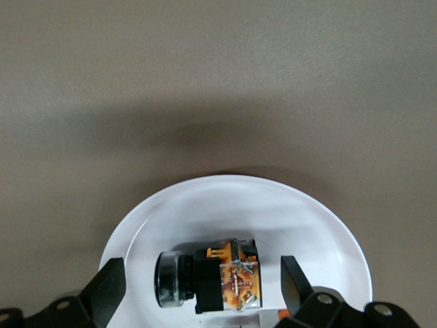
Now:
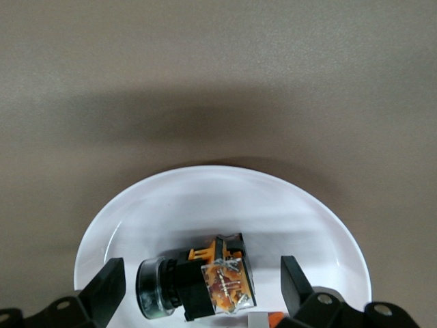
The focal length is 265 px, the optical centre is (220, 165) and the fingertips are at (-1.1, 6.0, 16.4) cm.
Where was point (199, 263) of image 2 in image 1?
[216, 262]
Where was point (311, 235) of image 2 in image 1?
[312, 234]
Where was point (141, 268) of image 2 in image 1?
[160, 259]
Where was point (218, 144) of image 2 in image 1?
[226, 155]
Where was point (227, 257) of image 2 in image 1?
[242, 259]
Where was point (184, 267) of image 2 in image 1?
[202, 264]
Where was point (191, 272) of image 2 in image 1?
[209, 269]
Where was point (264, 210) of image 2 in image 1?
[270, 213]
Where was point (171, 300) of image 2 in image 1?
[185, 292]
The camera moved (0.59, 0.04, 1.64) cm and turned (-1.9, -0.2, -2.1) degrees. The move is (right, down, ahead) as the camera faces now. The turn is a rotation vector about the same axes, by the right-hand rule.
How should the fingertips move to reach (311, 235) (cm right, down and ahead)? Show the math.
Match in image 1: (312, 234)
Lens distortion: small
Corrected for the turn = (312, 234) rotated by (1.9, 0.2, 2.1) degrees = (310, 228)
Parallax in y = 228 − 235 = -7 px, too small to triangulate
Depth ≈ 16.0 cm
Right of the camera = (x − centre x) × depth ÷ focal length = (311 − 220) × 16.0 ÷ 265 = 5.5 cm
Down from the camera = (y − centre y) × depth ÷ focal length = (235 − 165) × 16.0 ÷ 265 = 4.2 cm
Offset = (right, down, depth) − fingertips = (5.5, 4.2, 16.0) − (-1.1, 6.0, 16.4) = (6.6, -1.8, -0.4) cm
If I closed now, would that point be between the fingertips? no
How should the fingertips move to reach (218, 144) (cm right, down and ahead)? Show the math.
Match in image 1: (226, 155)
Lens distortion: small
Corrected for the turn = (226, 155) rotated by (1.9, 0.2, 2.1) degrees = (227, 146)
Parallax in x = 227 − 218 = 9 px, too small to triangulate
Depth ≈ 15.5 cm
Right of the camera = (x − centre x) × depth ÷ focal length = (218 − 220) × 15.5 ÷ 265 = -0.1 cm
Down from the camera = (y − centre y) × depth ÷ focal length = (144 − 165) × 15.5 ÷ 265 = -1.2 cm
Offset = (right, down, depth) − fingertips = (-0.1, -1.2, 15.5) − (-1.1, 6.0, 16.4) = (1.0, -7.2, -0.9) cm
If I closed now, would that point be between the fingertips? no
